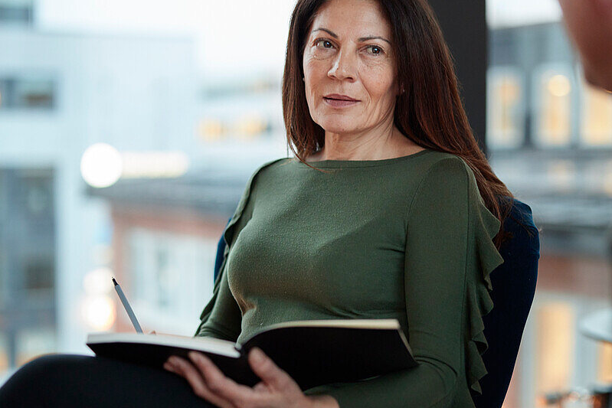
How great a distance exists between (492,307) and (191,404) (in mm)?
542

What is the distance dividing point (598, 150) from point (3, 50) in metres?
3.29

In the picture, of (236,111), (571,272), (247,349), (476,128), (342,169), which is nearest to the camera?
(247,349)

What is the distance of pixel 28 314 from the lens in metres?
2.60

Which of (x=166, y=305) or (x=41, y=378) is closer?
(x=41, y=378)

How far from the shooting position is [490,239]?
4.55 ft

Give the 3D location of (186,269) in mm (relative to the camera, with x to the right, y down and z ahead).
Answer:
(-418, 229, 2888)

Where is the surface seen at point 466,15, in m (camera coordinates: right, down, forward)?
(0.47, -0.55, 2.36)

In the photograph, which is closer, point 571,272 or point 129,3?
point 129,3

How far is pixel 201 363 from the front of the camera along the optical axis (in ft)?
3.76

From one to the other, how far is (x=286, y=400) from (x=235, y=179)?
1.79 metres

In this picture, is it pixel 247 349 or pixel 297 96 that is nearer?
pixel 247 349

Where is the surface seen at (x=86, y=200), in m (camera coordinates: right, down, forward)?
(-0.70, -0.01, 2.66)

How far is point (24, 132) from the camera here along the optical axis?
2514mm

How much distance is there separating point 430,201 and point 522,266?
0.74 feet

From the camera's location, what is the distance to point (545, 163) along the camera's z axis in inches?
183

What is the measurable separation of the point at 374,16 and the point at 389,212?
42cm

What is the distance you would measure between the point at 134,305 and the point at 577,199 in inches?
108

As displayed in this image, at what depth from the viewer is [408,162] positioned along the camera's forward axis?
5.01 ft

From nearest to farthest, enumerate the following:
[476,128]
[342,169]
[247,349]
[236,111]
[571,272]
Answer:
[247,349]
[342,169]
[476,128]
[236,111]
[571,272]

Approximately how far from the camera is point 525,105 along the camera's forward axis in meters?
4.67

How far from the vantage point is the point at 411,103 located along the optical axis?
1625 mm

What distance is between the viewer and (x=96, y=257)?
270 centimetres
